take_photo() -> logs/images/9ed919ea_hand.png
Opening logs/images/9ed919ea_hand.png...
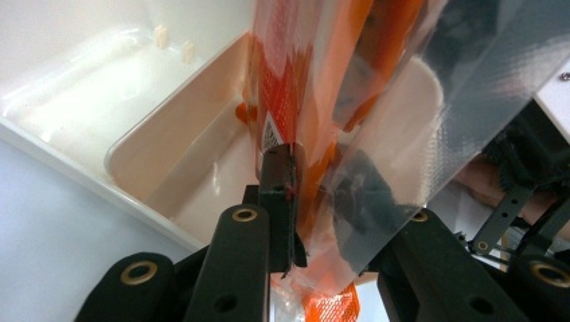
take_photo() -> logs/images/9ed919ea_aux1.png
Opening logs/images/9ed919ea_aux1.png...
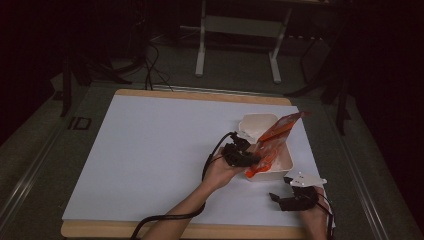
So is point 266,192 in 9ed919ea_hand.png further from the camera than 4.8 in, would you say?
Nope
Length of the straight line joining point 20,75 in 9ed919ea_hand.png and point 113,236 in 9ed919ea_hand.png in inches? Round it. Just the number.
6
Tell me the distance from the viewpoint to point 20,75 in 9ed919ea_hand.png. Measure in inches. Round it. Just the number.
8
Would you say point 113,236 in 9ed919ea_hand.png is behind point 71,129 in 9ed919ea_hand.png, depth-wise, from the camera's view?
Nope
